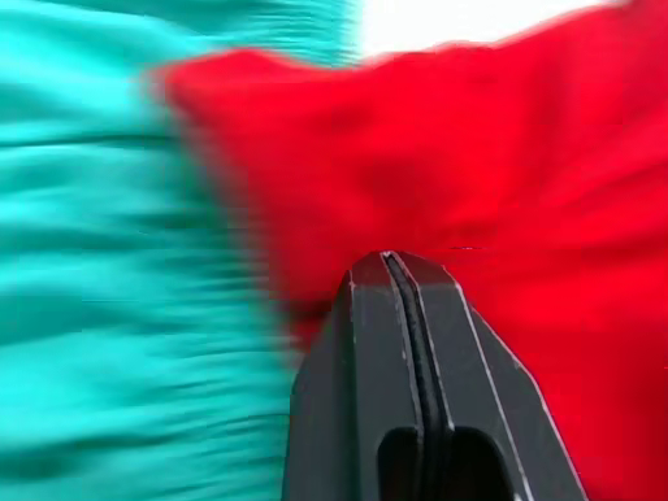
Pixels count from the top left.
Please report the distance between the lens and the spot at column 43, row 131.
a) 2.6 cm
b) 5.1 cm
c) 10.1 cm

c

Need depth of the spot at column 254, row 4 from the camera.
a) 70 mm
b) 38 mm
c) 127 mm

c

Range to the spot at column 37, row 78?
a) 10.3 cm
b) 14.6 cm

a

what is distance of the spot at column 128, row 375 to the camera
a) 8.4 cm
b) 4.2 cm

a

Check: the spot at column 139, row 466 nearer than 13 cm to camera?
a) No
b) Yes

b

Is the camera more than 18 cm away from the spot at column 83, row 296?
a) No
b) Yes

a

